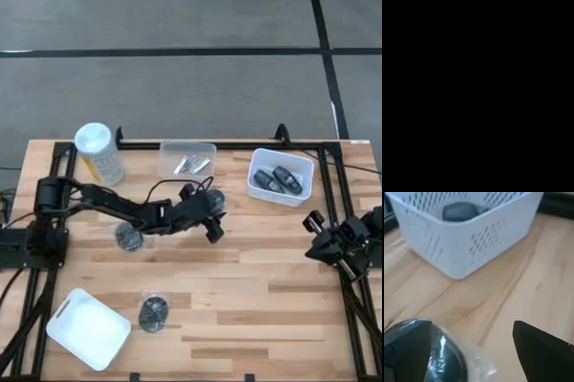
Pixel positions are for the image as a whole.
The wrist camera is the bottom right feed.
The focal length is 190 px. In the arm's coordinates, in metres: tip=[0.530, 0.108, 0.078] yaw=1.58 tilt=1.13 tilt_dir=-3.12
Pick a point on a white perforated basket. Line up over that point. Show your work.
White perforated basket: at (446, 237)
Going straight down, the gripper lands at: (472, 380)
Error right in the picture ~ -0.023 m
Error up in the picture ~ 0.120 m
Picture right, in the arm's axes = (cos(yaw), sin(yaw)) = (cos(1.58), sin(1.58)) = (-0.009, 1.000)
Picture up, in the arm's axes = (-sin(yaw), cos(yaw)) = (-1.000, -0.009)
Move = error right * picture right + error up * picture up = -0.023 * (-0.009, 1.000) + 0.120 * (-1.000, -0.009) = (-0.120, -0.024) m
Target = tip + move = (0.530, 0.108) + (-0.120, -0.024) = (0.410, 0.084) m
Distance to move = sqrt((-0.120)**2 + (-0.024)**2) = 0.122 m
Already lined up (within 0.02 m)? 0.122 >= 0.02, so no
